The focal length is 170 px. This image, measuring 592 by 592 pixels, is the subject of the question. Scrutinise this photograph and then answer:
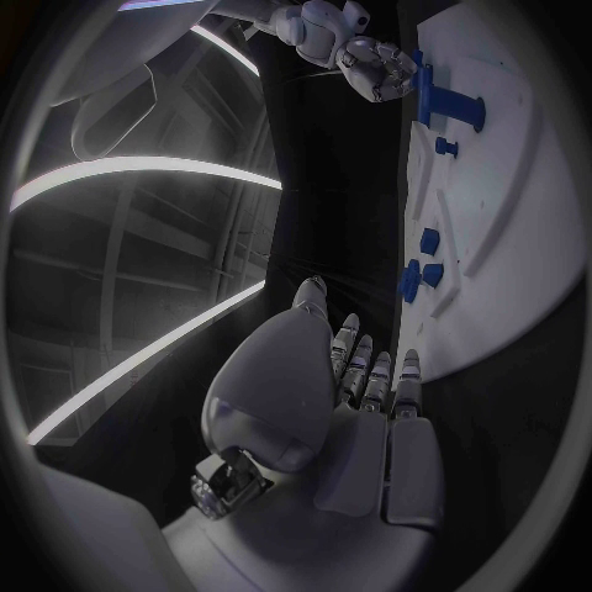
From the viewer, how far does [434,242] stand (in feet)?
0.38

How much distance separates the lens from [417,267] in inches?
7.16
